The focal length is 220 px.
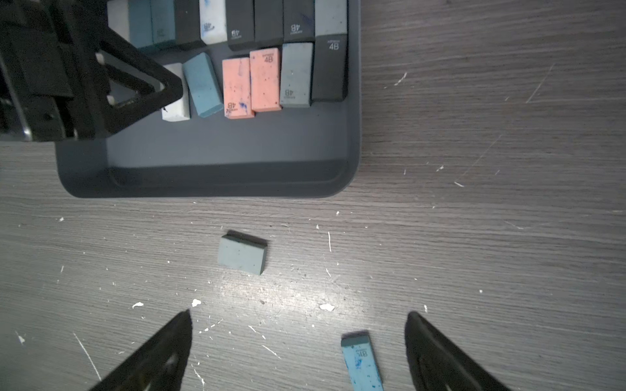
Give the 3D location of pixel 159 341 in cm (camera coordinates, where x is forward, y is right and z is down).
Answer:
(7.7, -5.1, 4.8)

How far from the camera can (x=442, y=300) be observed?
178 mm

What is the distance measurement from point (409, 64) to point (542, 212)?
0.141 meters

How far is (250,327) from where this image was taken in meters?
0.220

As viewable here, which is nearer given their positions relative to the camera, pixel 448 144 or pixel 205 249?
pixel 448 144

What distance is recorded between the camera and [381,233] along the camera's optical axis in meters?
0.185

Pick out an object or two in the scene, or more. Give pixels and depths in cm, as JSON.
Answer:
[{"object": "grey eraser", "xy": [243, 253], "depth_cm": 20.6}, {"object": "table", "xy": [475, 237], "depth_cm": 16.9}]

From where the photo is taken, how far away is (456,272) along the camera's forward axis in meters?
0.174

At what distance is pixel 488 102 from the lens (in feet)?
0.528

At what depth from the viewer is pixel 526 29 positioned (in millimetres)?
153

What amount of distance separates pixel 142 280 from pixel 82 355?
14.5 cm

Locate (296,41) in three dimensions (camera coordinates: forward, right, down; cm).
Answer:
(17.9, -0.6, -11.8)

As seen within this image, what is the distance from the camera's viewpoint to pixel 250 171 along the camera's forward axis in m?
0.205

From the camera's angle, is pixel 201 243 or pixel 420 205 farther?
pixel 201 243

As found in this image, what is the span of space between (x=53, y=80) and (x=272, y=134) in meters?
0.132

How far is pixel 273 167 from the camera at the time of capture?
7.87 inches

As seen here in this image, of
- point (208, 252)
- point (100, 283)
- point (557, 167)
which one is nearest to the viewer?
point (557, 167)

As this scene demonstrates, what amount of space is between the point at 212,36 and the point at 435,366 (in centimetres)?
24.9
